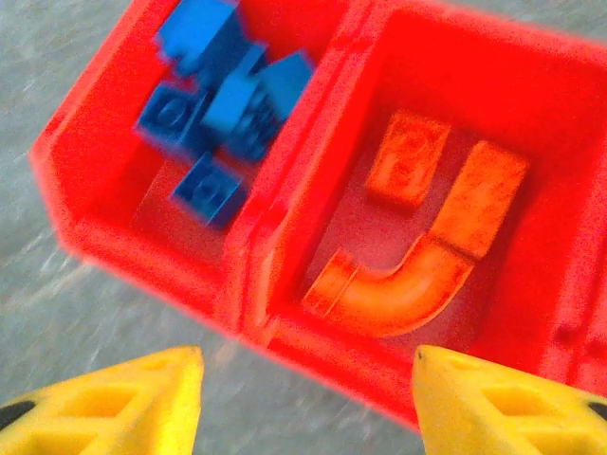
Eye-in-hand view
In gripper-forward terms, how far away is the orange arch at pixel <398, 284> from the tips (centimeters)?
Answer: 9.4 centimetres.
You're trying to reach the orange arch at pixel <398, 284>. Move left or right?
Answer: Right.
